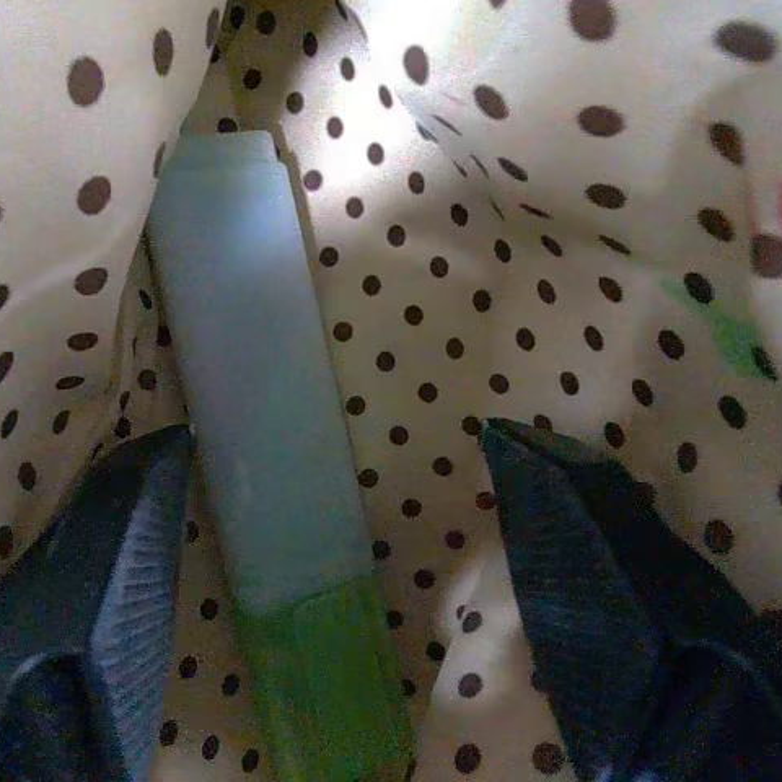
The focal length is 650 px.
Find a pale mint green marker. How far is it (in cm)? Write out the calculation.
Location: (227, 245)
Edges: (206, 477), (349, 445)
Apparent size = sqrt((349 - 206)^2 + (477 - 445)^2) = 147 px
Actual size: about 2.4 cm
Depth = focal length * actual size / apparent size = 650 * 2.4 / 147 = 10.6 cm
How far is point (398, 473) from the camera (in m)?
0.12
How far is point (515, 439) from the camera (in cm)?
9.3
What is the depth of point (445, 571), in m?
0.12
